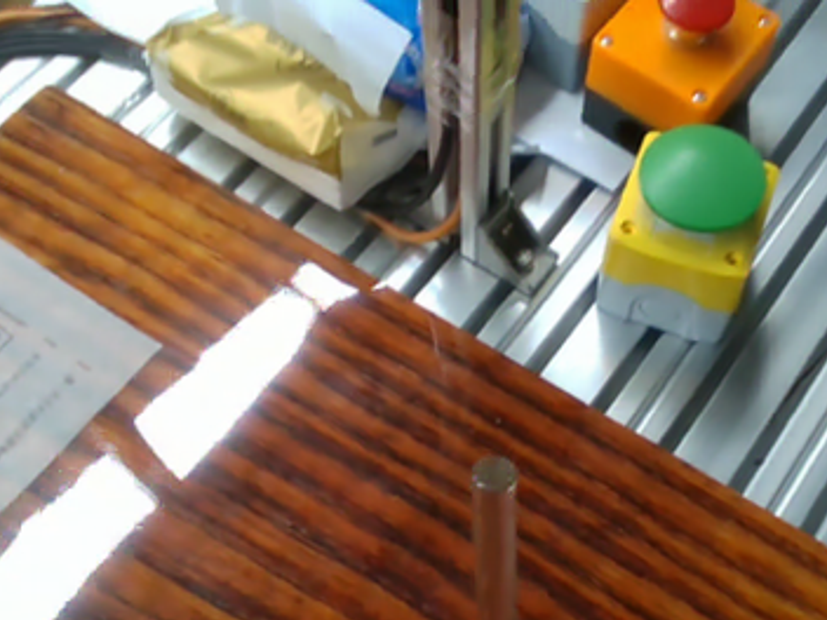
[request] Horizontally speaking, does the green push button need to move left or right to be in the middle of the image?
[reply] left
[request] Based on the image, is the green push button more than 100 mm across? Return a boolean.
[reply] False
